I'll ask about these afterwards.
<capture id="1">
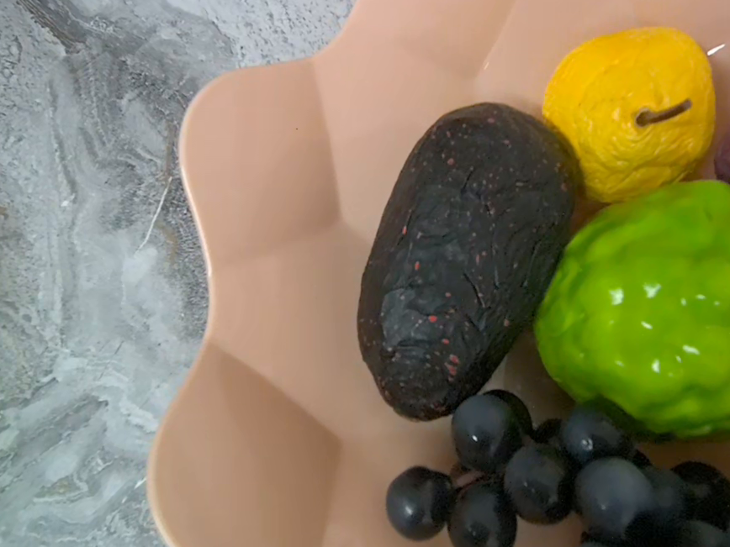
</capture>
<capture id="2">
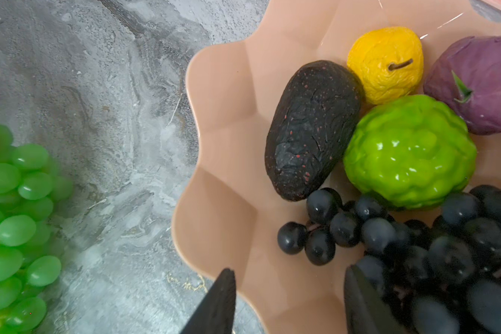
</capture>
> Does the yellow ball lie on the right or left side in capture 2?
right
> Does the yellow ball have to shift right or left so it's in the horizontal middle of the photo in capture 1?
left
